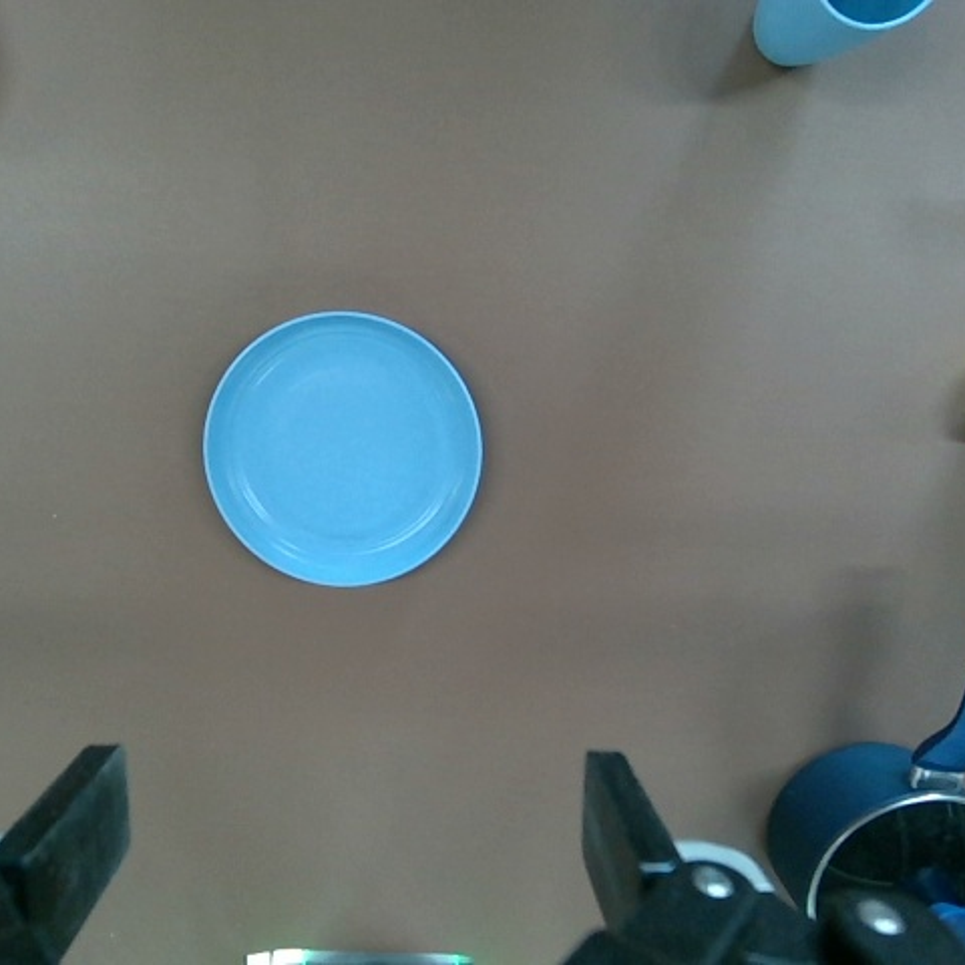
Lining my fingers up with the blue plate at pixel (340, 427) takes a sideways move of 4 centimetres left.
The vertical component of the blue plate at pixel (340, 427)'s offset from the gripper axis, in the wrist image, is 5 centimetres up.
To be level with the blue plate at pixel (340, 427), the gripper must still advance 41 centimetres.
